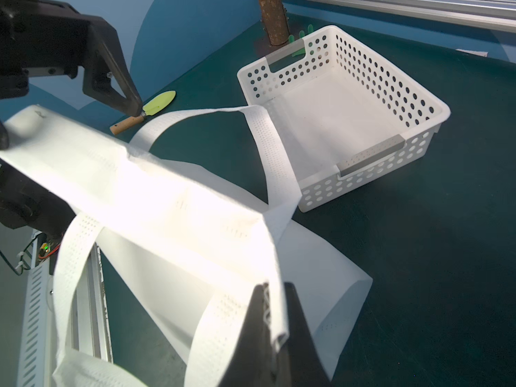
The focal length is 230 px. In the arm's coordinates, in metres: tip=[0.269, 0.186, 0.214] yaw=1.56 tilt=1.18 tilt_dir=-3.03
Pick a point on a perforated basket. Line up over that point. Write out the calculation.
Perforated basket: at (357, 119)
Spot straight below the gripper: (317, 351)
Error right in the image ~ 0.112 m
Error up in the image ~ 0.306 m
Image right, in the arm's axes = (cos(yaw), sin(yaw)) = (cos(1.56), sin(1.56)) = (0.011, 1.000)
Image up, in the arm's axes = (-sin(yaw), cos(yaw)) = (-1.000, 0.011)
Move = error right * image right + error up * image up = 0.112 * (0.011, 1.000) + 0.306 * (-1.000, 0.011) = (-0.305, 0.115) m
Target = tip + move = (0.269, 0.186) + (-0.305, 0.115) = (-0.036, 0.301) m
Distance to move = sqrt((-0.305)**2 + 0.115**2) = 0.326 m
Already lined up (within 0.02 m)? 0.326 >= 0.02, so no
